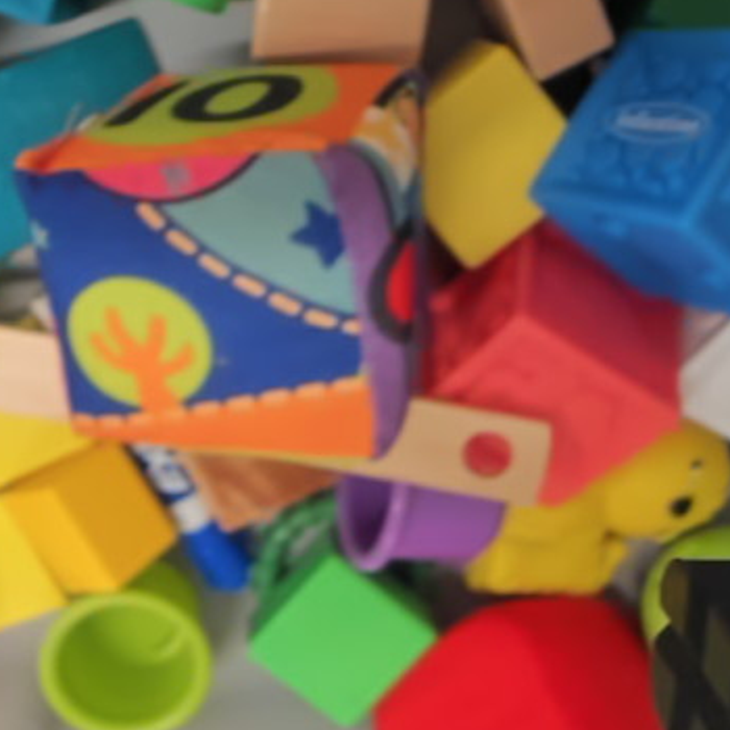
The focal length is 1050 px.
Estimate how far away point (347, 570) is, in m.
0.342
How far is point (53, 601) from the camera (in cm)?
35.1
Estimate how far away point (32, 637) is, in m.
0.383
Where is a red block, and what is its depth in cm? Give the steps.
Pixel: (543, 334)
Opposite edges: (470, 271), (650, 442)
Size in the image = √((650 − 470)² + (442 − 271)²) = 248 px
Physical size ≈ 7.1 cm
Distance = focal length × physical size / size in the image = 1050 × 7.1 / 248 = 30.1 cm
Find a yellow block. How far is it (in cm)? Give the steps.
Pixel: (495, 126)
Opposite edges: (459, 259), (512, 53)
Size in the image = √((512 − 459)² + (259 − 53)²) = 213 px
Physical size ≈ 5.8 cm
Distance = focal length × physical size / size in the image = 1050 × 5.8 / 213 = 28.6 cm
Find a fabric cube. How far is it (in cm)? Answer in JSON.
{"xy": [222, 228], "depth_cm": 22.2}
